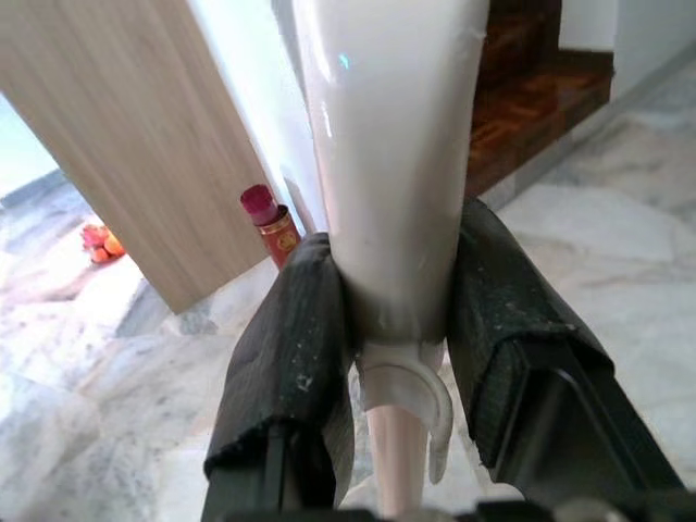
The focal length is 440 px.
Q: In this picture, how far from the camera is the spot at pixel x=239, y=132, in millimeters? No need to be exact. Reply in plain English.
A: 1253 millimetres, roughly.
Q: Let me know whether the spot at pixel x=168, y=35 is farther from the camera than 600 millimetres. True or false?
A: true
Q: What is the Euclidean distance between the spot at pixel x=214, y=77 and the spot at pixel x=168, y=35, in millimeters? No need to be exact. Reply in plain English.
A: Estimated: 143 millimetres.
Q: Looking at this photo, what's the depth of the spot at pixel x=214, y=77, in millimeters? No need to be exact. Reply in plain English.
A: Roughly 1152 millimetres.
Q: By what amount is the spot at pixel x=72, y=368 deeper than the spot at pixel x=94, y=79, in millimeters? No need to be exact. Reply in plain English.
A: By about 332 millimetres.
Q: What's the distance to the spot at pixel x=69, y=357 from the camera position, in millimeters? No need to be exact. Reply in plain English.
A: 1388 millimetres.
